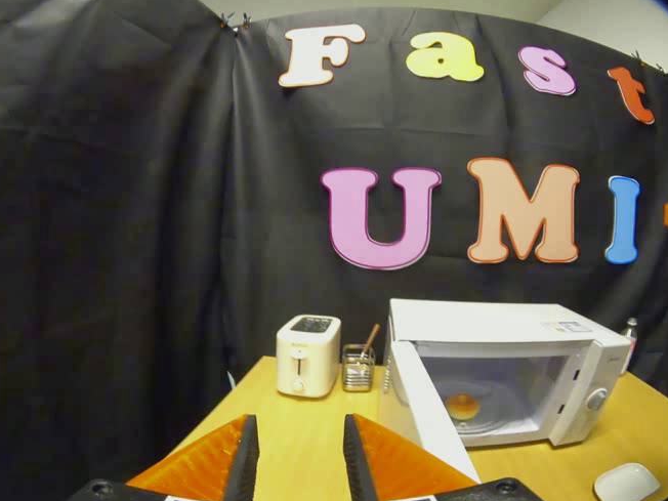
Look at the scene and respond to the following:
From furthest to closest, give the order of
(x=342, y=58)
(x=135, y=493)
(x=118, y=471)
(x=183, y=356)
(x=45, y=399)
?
(x=342, y=58), (x=183, y=356), (x=118, y=471), (x=45, y=399), (x=135, y=493)

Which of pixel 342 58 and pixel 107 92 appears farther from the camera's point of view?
pixel 342 58

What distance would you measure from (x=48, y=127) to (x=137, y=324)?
1.587 ft

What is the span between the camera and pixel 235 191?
35.44 inches

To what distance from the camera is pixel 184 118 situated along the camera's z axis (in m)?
0.73

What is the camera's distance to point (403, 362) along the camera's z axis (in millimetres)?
363

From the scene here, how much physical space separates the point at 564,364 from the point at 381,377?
18.43 inches

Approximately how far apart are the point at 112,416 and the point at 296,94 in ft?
3.51

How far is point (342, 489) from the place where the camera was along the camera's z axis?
14.17 inches

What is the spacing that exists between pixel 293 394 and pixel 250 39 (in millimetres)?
1288

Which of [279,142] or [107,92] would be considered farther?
[279,142]

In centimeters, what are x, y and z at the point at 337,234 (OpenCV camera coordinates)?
(1.0, -5.0, 87.6)

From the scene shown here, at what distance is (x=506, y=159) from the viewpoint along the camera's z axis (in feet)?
2.52

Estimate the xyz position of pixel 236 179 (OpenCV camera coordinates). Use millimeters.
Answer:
(-279, -237, 901)

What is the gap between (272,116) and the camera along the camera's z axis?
2.985ft

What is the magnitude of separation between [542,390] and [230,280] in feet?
2.73

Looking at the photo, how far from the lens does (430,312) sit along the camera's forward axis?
573 millimetres

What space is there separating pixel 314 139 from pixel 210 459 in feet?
2.98

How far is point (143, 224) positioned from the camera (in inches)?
24.31

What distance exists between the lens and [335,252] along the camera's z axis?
2.890 feet

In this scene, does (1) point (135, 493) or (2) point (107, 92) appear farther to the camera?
(2) point (107, 92)

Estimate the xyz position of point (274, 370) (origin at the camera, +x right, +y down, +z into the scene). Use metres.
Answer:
(-0.150, 0.350, 0.781)

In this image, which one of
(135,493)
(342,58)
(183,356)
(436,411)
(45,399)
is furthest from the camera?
(342,58)
